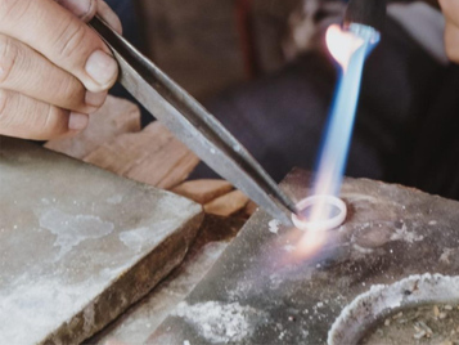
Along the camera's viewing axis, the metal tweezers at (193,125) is 41.3 centimetres out.
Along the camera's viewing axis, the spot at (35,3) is 43.6 centimetres out.
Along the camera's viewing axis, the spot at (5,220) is 47.4 centimetres out.
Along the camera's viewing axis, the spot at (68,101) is 46.6 centimetres out.
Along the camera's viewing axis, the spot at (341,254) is 44.6 centimetres out.
